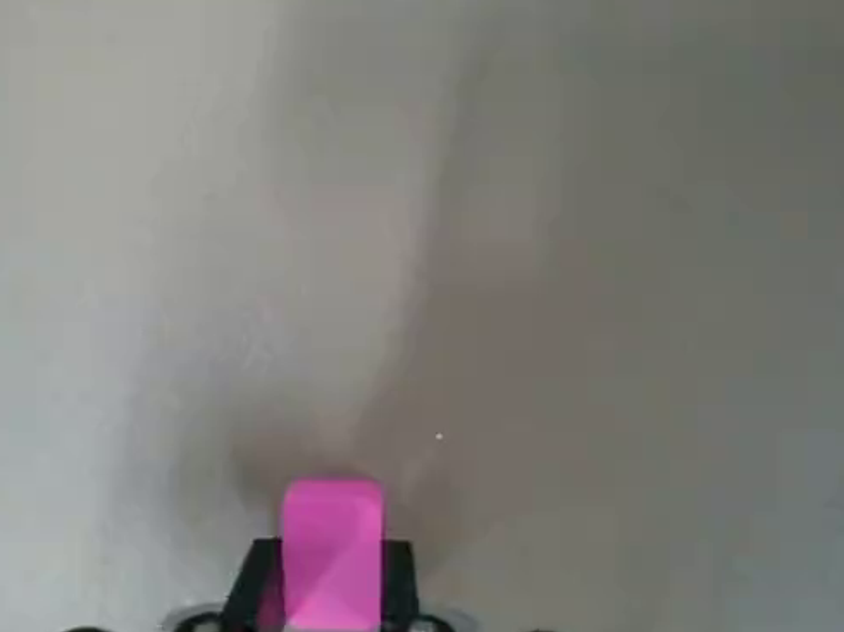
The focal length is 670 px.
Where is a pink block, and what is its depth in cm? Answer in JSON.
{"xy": [329, 514], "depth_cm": 14.8}
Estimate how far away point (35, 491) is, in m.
0.167
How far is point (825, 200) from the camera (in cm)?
14.5
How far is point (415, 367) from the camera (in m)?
0.157
